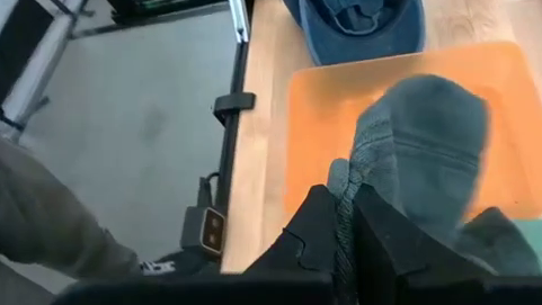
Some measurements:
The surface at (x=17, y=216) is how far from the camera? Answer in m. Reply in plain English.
The distance between the lens and the surface at (x=17, y=216) is 0.743 meters.
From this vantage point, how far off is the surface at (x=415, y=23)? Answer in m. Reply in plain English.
The estimated depth of the surface at (x=415, y=23) from the camera is 0.454 meters.
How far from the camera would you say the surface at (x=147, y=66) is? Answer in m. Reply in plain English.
The depth of the surface at (x=147, y=66) is 2.069 meters.
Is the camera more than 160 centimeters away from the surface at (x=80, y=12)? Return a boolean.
true
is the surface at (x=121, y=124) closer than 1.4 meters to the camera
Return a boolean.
false
